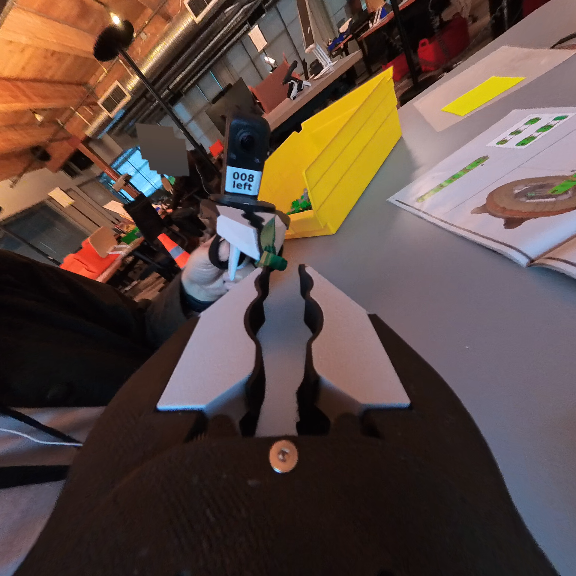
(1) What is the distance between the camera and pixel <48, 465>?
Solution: 8.2 inches
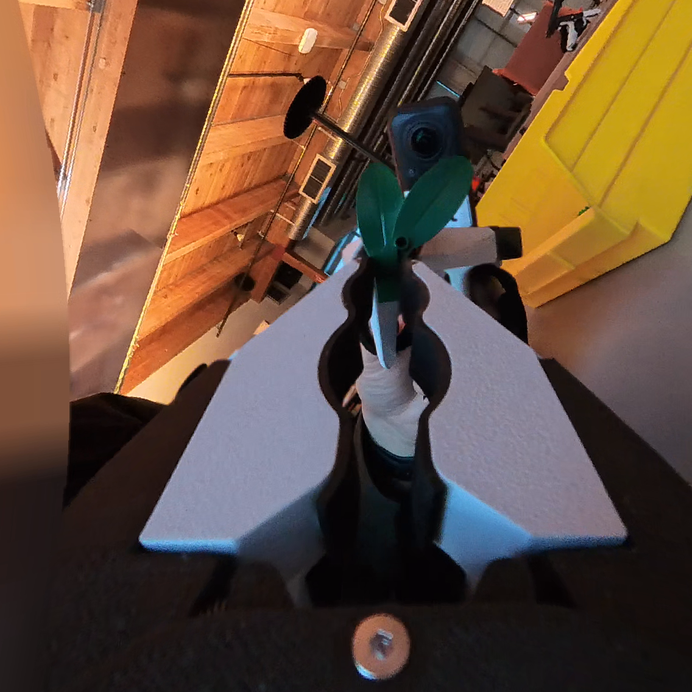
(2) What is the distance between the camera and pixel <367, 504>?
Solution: 14.3 inches
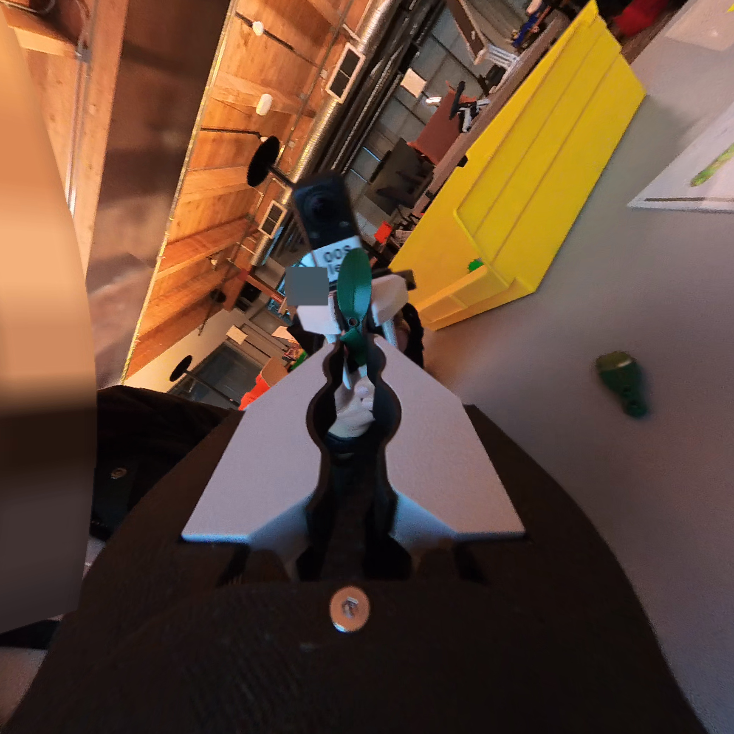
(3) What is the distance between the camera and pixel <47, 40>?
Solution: 81.8 inches
